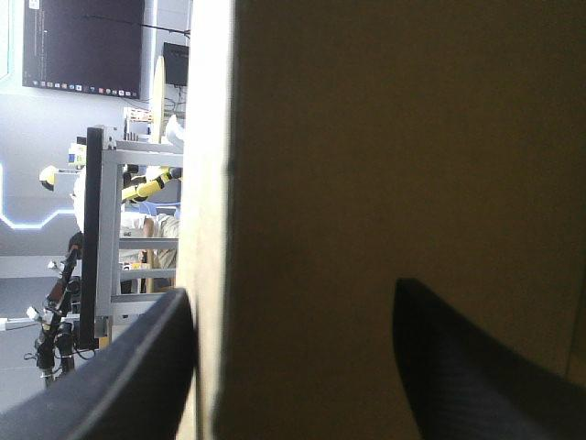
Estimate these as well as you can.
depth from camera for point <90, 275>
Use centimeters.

144 cm

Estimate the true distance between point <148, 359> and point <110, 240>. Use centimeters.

149 cm

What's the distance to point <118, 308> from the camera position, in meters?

1.51 m

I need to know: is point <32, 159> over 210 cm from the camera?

yes

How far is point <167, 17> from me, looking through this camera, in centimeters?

493 cm

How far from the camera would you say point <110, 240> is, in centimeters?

147 cm

